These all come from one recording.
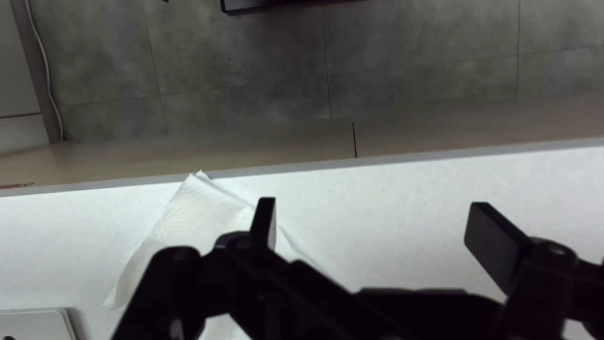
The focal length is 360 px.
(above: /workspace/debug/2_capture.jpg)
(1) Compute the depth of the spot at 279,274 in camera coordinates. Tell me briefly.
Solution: Roughly 0.093 m.
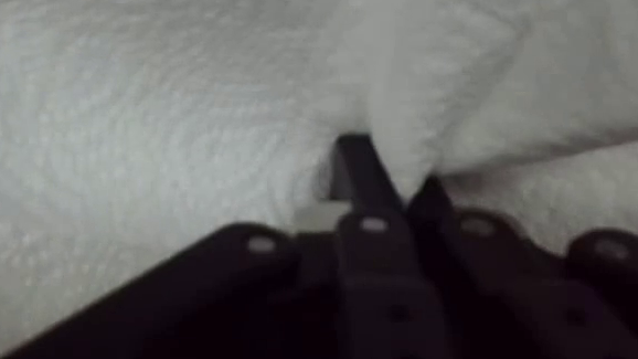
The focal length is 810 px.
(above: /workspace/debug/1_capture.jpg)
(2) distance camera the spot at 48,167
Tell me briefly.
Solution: Around 0.179 m.
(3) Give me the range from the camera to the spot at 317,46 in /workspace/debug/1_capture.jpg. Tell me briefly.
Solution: 0.167 m or so.
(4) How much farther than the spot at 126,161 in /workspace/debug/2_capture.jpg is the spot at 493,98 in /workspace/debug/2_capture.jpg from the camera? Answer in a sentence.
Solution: Depth difference is 0.503 m.
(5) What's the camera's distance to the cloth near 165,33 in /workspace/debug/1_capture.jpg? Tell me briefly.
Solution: About 0.163 m from the camera.
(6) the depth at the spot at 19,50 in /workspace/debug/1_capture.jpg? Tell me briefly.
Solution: Maybe 0.168 m.
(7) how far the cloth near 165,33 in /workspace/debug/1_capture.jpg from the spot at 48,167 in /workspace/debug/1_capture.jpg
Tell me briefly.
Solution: Best guess: 0.044 m.
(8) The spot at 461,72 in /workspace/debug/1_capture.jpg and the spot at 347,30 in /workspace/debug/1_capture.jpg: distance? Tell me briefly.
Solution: Around 0.024 m.
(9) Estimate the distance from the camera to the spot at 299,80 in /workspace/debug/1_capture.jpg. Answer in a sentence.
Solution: That's 0.170 m.
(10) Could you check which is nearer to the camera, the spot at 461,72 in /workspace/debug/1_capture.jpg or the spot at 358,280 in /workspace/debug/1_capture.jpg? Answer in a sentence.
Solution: The nearer one is the spot at 358,280 in /workspace/debug/1_capture.jpg.
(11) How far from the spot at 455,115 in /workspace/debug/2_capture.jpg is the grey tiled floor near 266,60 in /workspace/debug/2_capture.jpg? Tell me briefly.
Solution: Somewhere around 0.685 m.
